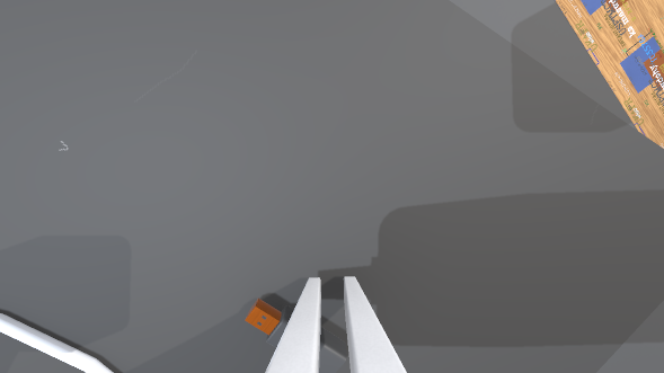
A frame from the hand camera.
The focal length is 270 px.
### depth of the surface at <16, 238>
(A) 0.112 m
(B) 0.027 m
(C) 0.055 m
(A)

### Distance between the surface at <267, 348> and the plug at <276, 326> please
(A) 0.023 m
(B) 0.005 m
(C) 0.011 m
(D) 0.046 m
(A)

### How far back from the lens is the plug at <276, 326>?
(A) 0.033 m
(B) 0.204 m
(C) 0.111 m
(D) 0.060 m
(C)

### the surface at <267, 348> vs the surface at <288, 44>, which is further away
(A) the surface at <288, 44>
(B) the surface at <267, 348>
(B)

